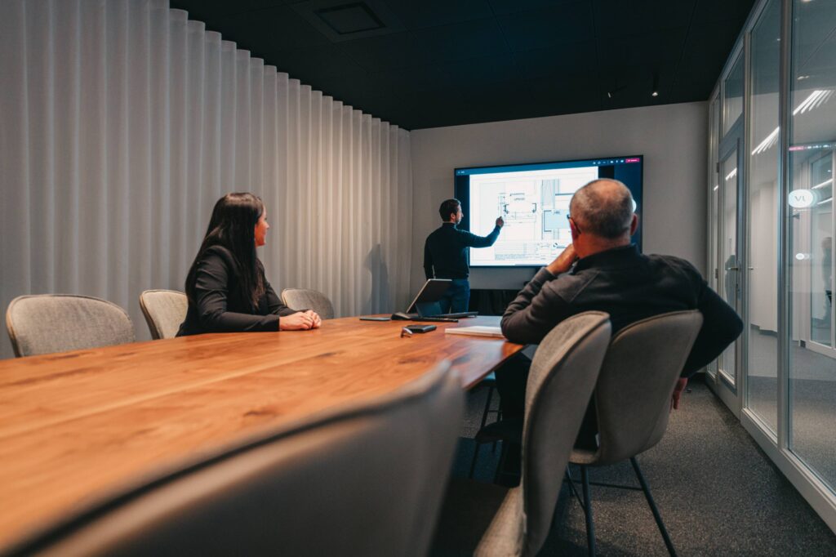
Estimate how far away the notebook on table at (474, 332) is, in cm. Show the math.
Endpoints: (445, 329), (502, 333)
True span: about 21.8 cm
Span in pixels = sqrt((502 - 445)^2 + (333 - 329)^2) = 57 px
Focal length: about 520 px
Distance from the camera = focal length * true span / span in pixels = 520 * 21.8 / 57 = 198.9 cm
